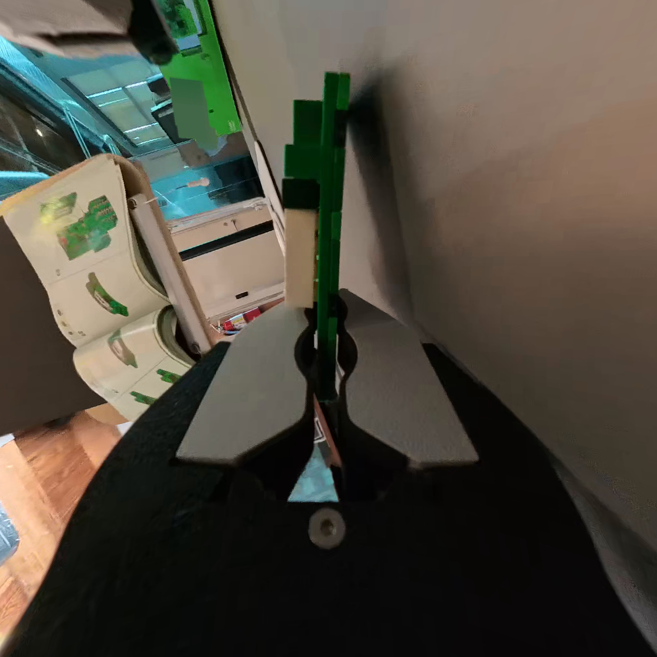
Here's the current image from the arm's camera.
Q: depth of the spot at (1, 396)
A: 0.465m.
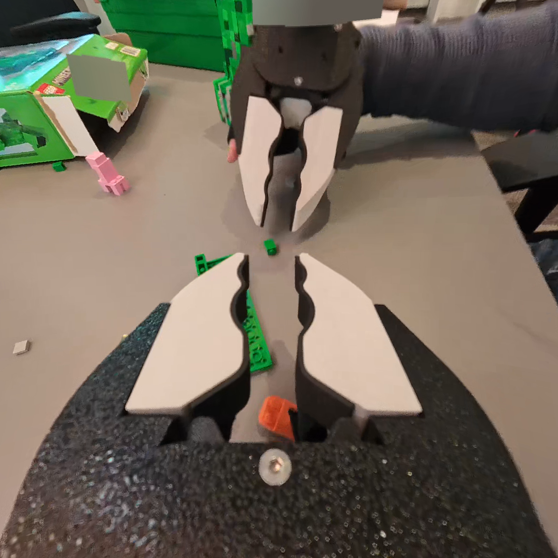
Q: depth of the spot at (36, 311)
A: 0.208m.
